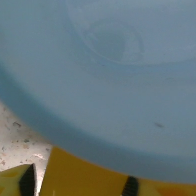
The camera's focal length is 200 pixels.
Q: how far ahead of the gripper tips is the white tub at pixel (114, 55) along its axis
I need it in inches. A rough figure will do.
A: ~1 inch.
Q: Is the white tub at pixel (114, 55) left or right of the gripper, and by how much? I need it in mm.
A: 18 millimetres right.
